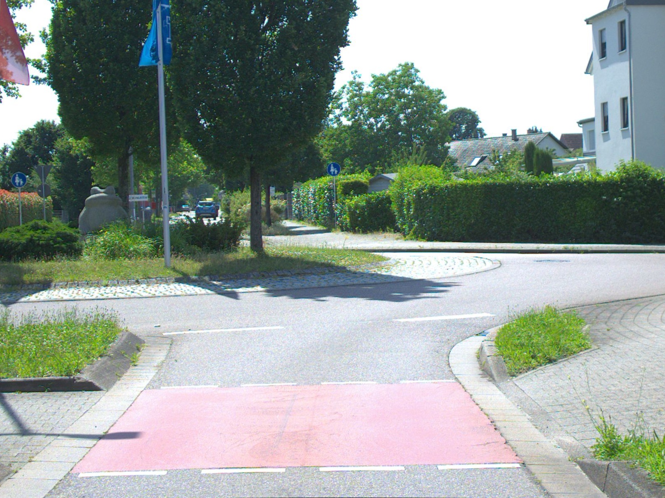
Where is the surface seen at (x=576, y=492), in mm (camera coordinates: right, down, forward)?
(1322, 1314, 7716)

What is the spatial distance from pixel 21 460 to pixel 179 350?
700cm

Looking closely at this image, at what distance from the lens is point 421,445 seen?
30.7 feet

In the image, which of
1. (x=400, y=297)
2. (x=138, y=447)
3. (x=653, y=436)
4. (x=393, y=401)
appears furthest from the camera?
(x=400, y=297)

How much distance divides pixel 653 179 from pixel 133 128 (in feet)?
55.5

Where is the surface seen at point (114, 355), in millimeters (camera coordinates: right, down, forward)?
(-2176, 1053, 14246)

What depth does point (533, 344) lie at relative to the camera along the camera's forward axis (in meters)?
13.7

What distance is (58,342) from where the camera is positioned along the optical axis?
14433 millimetres

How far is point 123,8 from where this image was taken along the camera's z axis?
111ft

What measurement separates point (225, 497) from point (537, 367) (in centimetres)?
580

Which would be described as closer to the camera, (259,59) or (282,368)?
(282,368)

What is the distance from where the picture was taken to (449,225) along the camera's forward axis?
48.1m

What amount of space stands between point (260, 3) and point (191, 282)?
593 centimetres

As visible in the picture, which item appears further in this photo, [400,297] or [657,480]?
[400,297]

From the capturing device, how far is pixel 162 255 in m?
27.9

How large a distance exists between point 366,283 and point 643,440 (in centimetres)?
1606

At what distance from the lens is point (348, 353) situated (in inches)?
596

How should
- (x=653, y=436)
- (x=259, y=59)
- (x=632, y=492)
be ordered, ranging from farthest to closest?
1. (x=259, y=59)
2. (x=653, y=436)
3. (x=632, y=492)

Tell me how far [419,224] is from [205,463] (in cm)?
4342

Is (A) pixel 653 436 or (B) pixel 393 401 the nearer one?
(A) pixel 653 436

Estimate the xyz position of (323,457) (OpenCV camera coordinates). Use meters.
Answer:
(-0.06, 1.30, 8.94)

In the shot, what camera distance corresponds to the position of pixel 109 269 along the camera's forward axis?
26.1 metres

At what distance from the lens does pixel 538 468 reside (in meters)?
8.52
